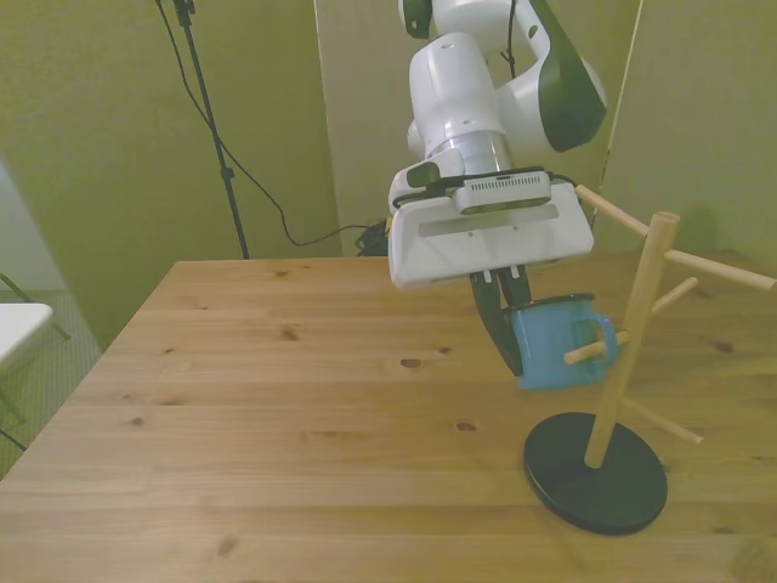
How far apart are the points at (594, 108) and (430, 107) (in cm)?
16.6
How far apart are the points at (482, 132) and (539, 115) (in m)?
0.087
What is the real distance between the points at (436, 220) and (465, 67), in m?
0.155
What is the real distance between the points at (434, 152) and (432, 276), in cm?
12.1
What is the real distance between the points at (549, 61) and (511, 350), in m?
0.297
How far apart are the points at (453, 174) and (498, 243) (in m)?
0.077
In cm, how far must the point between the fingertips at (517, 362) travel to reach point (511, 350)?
1.7
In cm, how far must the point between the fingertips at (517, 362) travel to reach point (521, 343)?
2.0
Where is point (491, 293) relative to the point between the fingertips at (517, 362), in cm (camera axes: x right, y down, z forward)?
-2.4, -6.4, 0.3
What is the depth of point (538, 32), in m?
0.536
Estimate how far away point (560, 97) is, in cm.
47.4
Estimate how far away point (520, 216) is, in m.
0.459
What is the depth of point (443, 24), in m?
0.661
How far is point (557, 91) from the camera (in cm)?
47.4
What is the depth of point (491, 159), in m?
0.442
